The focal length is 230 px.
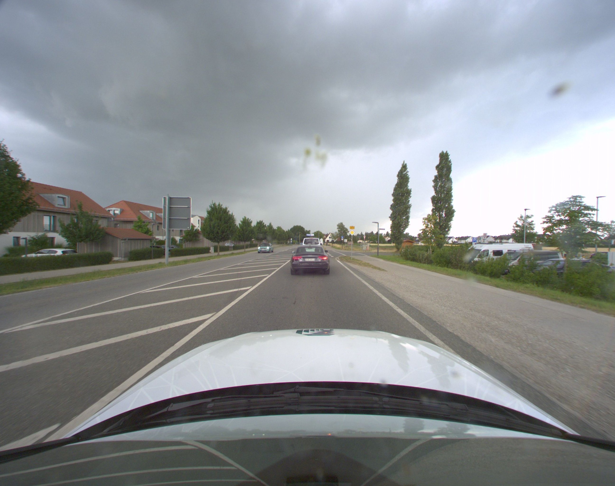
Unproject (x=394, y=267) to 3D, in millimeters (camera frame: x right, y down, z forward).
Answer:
(5557, 1722, 15463)

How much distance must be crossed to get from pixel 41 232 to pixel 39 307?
37.2 m

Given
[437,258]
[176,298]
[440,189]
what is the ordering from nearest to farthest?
1. [176,298]
2. [437,258]
3. [440,189]

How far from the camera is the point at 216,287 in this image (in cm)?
794

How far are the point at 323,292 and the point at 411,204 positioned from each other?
36.3 m

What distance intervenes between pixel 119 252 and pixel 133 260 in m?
2.03

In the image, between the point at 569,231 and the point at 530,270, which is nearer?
the point at 569,231

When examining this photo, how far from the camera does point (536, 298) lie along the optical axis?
7052mm

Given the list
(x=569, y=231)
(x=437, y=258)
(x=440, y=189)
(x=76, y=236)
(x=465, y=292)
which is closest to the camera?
(x=465, y=292)

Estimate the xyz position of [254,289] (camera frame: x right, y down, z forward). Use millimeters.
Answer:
(-1872, 1532, 7473)

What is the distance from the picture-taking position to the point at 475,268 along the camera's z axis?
16.8 meters

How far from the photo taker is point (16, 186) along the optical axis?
956 centimetres

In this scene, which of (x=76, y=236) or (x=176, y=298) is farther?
(x=76, y=236)

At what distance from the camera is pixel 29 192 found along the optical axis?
402 inches

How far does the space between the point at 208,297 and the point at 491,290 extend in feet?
31.2

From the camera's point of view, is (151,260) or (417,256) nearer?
(417,256)

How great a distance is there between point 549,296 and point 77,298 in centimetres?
1402

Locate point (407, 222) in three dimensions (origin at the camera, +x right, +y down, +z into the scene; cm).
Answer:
(1600, -308, 3852)

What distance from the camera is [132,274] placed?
458 inches

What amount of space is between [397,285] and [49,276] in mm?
20053

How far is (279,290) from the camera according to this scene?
7.22m

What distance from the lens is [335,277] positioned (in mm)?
9823

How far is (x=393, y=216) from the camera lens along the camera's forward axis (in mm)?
39556
